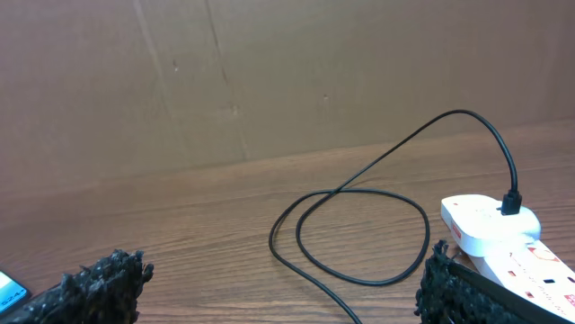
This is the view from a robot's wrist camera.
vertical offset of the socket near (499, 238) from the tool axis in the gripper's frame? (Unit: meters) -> Move 0.103 m down.
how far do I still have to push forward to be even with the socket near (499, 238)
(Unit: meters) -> About 0.140 m along the axis.
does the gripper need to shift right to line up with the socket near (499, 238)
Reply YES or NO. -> YES
